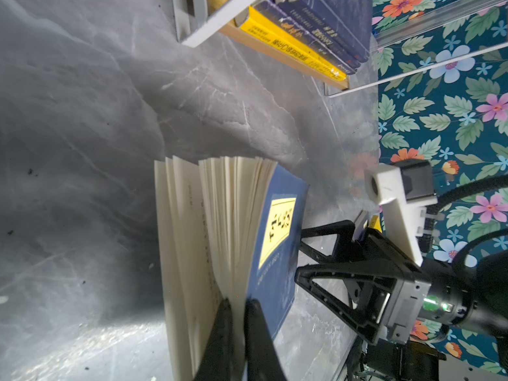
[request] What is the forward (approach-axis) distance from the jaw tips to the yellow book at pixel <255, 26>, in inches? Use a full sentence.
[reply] The forward distance from the fingertips along the approach axis to the yellow book at pixel <255, 26> is 5.0 inches.
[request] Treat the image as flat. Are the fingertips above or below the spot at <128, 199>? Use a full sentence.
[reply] In the image, the fingertips are below the spot at <128, 199>.
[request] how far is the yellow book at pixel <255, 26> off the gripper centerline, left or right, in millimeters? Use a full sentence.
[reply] Measured left/right from the fingertips, the yellow book at pixel <255, 26> sits 12 millimeters right.
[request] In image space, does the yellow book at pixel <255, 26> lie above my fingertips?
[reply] Yes.
